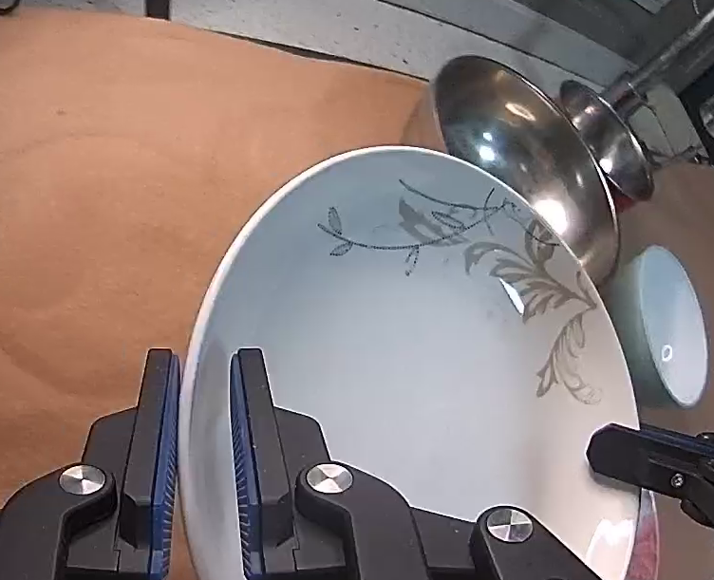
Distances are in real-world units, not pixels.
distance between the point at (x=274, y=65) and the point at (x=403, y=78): 0.105 m.
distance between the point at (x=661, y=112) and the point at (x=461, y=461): 0.793 m.
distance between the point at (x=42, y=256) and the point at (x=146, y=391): 0.141 m.
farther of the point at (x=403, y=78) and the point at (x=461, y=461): The point at (x=403, y=78).
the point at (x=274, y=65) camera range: 0.322 m.
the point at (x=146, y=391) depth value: 0.101 m.
